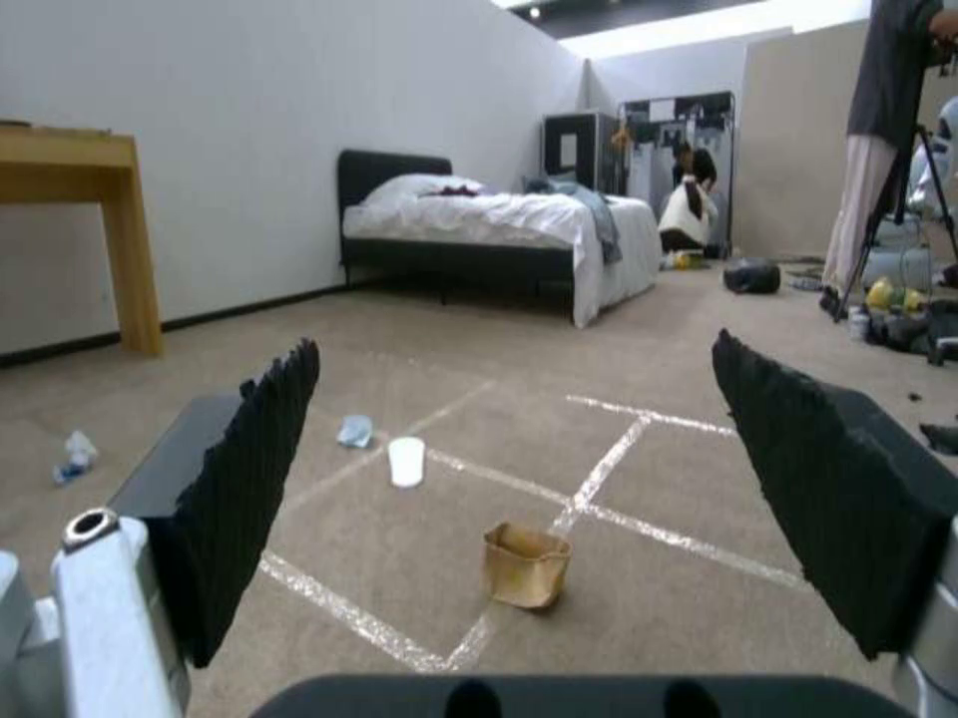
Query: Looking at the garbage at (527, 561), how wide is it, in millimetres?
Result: Around 153 millimetres, I'd say.
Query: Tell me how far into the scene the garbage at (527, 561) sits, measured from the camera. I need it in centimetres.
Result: It's roughly 94.5 centimetres from the lens.
